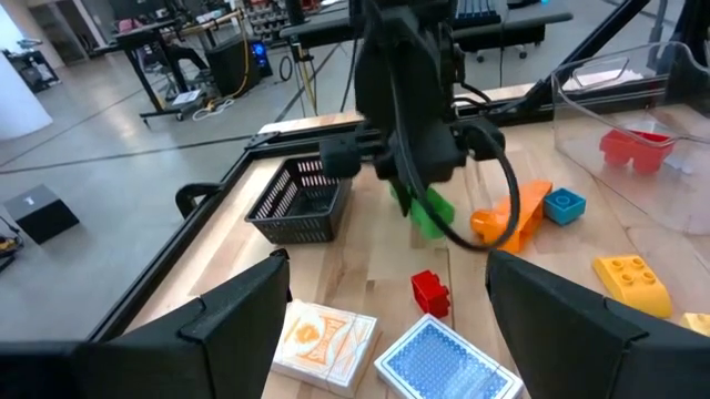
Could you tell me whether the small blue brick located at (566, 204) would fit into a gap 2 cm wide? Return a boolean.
false
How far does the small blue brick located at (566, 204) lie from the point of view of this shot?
~38.1 cm
